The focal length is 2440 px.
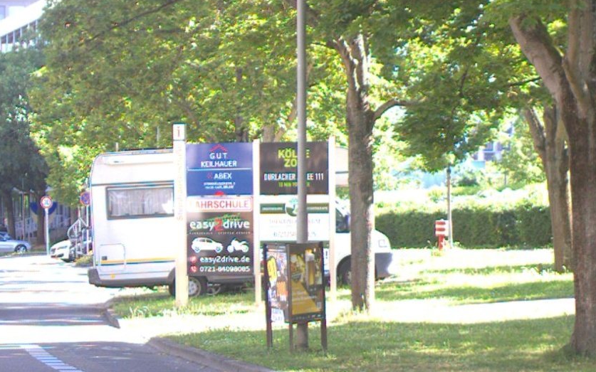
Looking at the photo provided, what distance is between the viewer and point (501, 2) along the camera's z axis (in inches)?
1033

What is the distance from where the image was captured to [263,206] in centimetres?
4152

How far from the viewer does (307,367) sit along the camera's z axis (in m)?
25.2

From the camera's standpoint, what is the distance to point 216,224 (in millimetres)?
41690

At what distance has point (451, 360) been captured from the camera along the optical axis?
25804 mm

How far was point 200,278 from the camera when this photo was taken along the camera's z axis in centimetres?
4183

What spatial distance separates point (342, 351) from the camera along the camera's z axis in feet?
89.9
